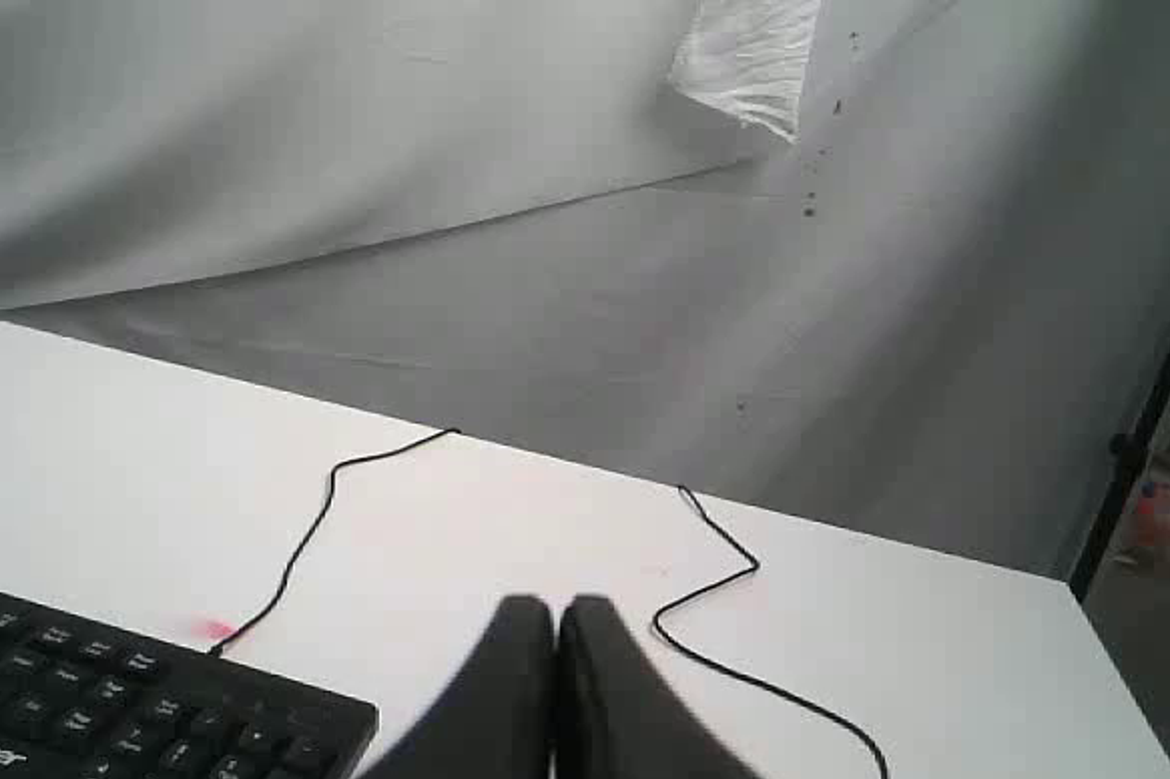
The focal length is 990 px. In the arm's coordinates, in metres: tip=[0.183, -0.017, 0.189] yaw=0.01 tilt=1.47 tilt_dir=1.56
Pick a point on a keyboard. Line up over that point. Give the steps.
Keyboard: pixel (87, 761)
Where the gripper would land: below the picture
Offset right in the picture ≈ -0.125 m
Offset up in the picture ≈ 0.174 m
Picture right, in the arm's axes = (cos(yaw), sin(yaw)) = (cos(0.01), sin(0.01)) = (1.000, 0.010)
Picture up, in the arm's axes = (-sin(yaw), cos(yaw)) = (-0.010, 1.000)
Move = offset right × picture right + offset up × picture up = -0.125 × (1.000, 0.010) + 0.174 × (-0.010, 1.000) = (-0.127, 0.173) m
Goal = tip + move = (0.183, -0.017) + (-0.127, 0.173) = (0.056, 0.156) m
Length of the move = √((-0.127)² + 0.173²) = 0.215 m
Already lined up (within 0.02 m)? 0.215 ≥ 0.02, so no
